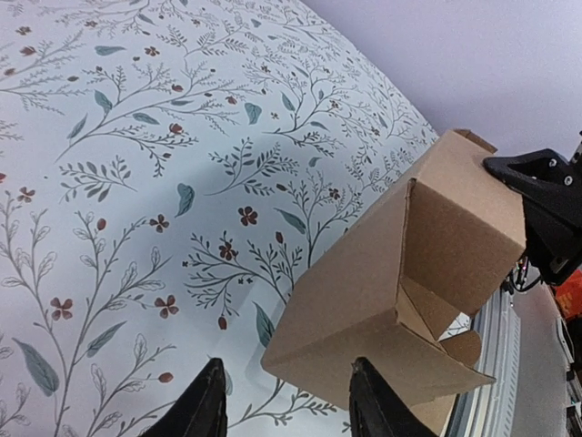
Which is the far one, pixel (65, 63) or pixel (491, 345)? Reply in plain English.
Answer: The more distant is pixel (491, 345).
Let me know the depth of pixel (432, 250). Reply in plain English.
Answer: Roughly 13 centimetres.
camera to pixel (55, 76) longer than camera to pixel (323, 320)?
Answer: yes
